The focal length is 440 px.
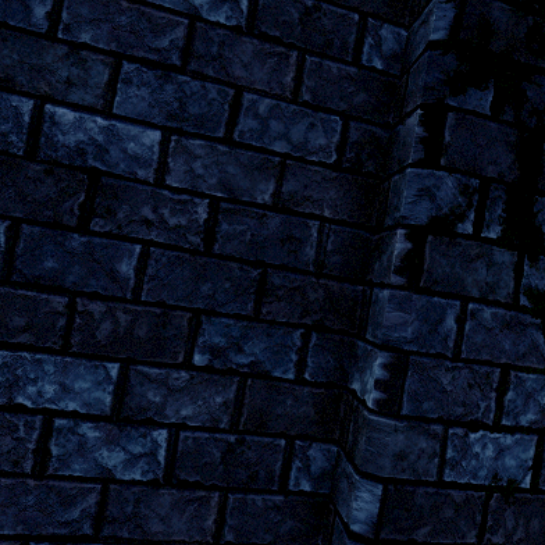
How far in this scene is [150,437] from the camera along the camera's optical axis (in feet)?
4.83

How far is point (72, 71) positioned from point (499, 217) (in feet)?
4.55

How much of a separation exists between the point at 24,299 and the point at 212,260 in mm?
560

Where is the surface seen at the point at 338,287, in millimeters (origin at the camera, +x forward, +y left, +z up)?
(1538, -235, -51)

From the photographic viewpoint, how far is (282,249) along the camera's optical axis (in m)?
1.52

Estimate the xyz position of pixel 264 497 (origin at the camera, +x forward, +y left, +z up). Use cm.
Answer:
(151, 2, -76)

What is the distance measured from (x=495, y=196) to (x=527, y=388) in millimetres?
607

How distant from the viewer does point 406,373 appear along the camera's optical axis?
4.14 feet

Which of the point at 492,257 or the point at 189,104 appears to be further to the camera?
the point at 189,104

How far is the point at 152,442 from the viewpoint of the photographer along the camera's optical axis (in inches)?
58.0

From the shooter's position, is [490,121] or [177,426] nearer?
[490,121]

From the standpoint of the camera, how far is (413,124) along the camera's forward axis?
4.40 feet

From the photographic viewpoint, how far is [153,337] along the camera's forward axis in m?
1.48

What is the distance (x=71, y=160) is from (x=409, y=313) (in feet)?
3.70

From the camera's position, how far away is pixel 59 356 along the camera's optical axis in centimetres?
145

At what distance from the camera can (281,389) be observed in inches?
59.7

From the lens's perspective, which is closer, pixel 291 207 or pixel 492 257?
pixel 492 257

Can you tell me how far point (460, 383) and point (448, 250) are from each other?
0.40 m

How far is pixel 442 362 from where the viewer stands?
1.27 m

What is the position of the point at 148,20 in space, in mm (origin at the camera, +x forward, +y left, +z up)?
(1481, 387, 803)

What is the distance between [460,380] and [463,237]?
1.42 feet
